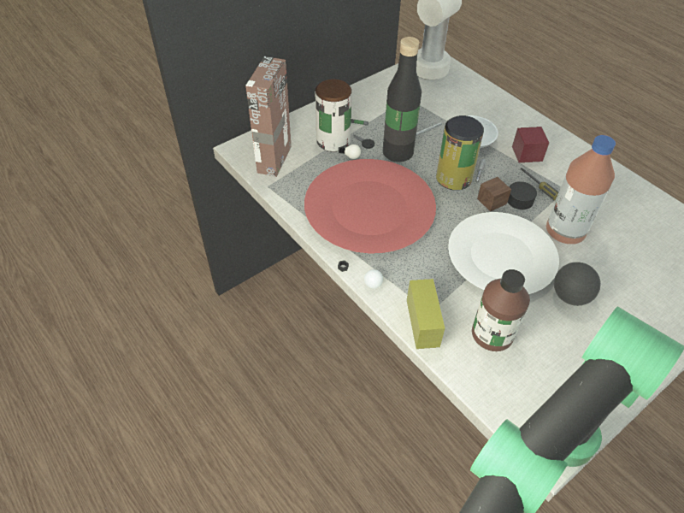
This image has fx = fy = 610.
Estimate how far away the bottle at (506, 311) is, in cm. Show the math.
True size ~ 6.0 cm
Endpoints: (481, 301), (522, 318)
Size in pixels = sqrt((522 - 481)**2 + (318 - 301)**2) = 44 px
Distance = focal length * true size / size in pixels = 610 * 6.0 / 44 = 83.2 cm
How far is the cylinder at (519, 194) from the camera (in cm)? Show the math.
True size ~ 4.4 cm
Endpoints: (510, 193), (535, 197)
Size in pixels = sqrt((535 - 510)**2 + (197 - 193)**2) = 25 px
Distance = focal length * true size / size in pixels = 610 * 4.4 / 25 = 107.4 cm
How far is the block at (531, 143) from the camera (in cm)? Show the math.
True size ~ 6.6 cm
Endpoints: (512, 145), (548, 143)
Size in pixels = sqrt((548 - 512)**2 + (145 - 143)**2) = 36 px
Distance = focal length * true size / size in pixels = 610 * 6.6 / 36 = 111.8 cm
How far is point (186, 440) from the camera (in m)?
1.441
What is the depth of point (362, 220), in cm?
104.1
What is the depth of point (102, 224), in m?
1.880
